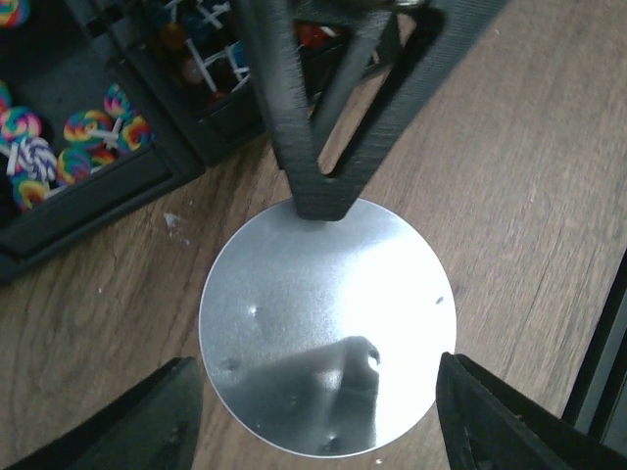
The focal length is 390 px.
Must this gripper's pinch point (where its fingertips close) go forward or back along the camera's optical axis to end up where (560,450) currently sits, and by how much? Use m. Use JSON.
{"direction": "back", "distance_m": 0.042}

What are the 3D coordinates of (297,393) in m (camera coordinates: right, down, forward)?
(-0.007, 0.050, 0.124)

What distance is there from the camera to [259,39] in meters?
0.085

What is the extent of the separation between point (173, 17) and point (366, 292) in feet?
0.657

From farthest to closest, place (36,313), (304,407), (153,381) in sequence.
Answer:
(36,313) → (304,407) → (153,381)

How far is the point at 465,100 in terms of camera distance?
23.4 centimetres

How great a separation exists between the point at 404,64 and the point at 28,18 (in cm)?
25.2

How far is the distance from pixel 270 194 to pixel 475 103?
0.137m

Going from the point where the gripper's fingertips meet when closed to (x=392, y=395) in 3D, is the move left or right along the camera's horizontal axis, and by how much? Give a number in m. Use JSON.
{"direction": "right", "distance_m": 0.023}

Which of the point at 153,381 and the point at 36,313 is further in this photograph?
the point at 36,313

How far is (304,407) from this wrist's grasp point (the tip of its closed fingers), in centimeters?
3.3

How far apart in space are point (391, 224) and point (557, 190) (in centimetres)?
16.1

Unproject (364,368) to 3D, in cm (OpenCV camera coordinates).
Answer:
(1.5, 4.2, 12.4)

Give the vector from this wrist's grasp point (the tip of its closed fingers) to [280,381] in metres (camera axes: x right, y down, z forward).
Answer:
(-0.013, 0.012, 0.030)

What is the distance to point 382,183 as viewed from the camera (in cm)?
23.2

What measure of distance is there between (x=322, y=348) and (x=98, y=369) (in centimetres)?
17.2

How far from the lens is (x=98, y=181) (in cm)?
18.6

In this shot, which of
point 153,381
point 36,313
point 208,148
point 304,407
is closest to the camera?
point 153,381

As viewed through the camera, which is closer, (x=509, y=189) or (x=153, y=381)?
(x=153, y=381)

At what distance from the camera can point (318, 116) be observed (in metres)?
0.158

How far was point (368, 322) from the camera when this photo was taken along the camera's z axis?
4.94 inches

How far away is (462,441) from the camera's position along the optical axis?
83mm

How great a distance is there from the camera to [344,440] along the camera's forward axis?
0.120 metres

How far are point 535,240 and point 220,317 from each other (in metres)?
0.196

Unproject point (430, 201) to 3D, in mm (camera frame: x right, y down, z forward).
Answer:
(68, -22, 231)

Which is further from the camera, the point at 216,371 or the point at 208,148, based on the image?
the point at 208,148

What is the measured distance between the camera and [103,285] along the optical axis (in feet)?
0.748
